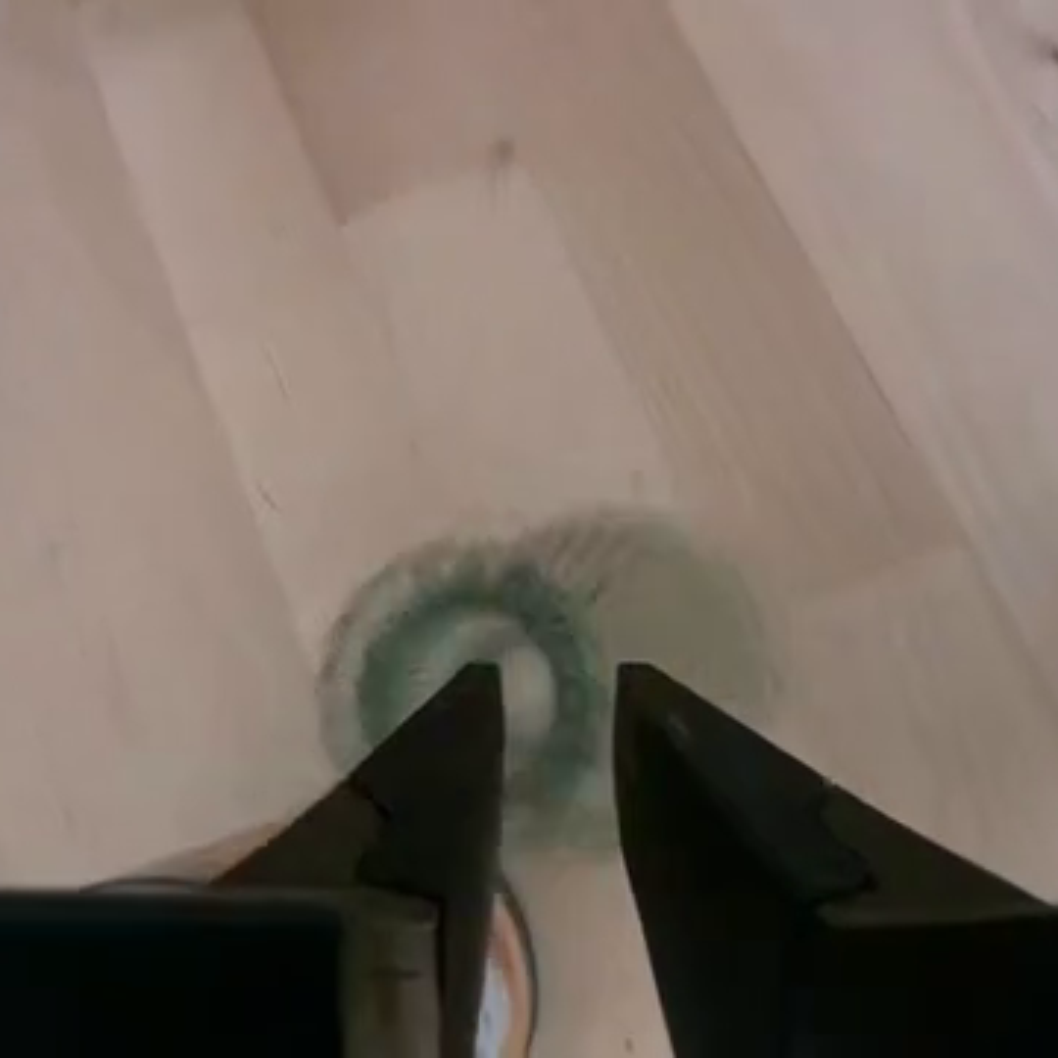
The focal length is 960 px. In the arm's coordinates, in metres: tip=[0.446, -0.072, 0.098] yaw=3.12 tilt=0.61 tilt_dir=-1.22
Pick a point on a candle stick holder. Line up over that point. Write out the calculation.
Candle stick holder: pixel (542, 653)
Spot straight below the gripper: (631, 724)
Error right in the picture ≈ -0.018 m
Error up in the picture ≈ 0.016 m
Picture right, in the arm's axes = (cos(yaw), sin(yaw)) = (cos(3.12), sin(3.12)) = (-1.000, 0.022)
Picture up, in the arm's axes = (-sin(yaw), cos(yaw)) = (-0.022, -1.000)
Move = error right × picture right + error up × picture up = -0.018 × (-1.000, 0.022) + 0.016 × (-0.022, -1.000) = (0.018, -0.016) m
New position = tip + move = (0.446, -0.072) + (0.018, -0.016) = (0.464, -0.088) m
Length of the move = √(0.018² + (-0.016)²) = 0.024 m
Lined up before moving (within 0.02 m)? 0.024 ≥ 0.02, so no
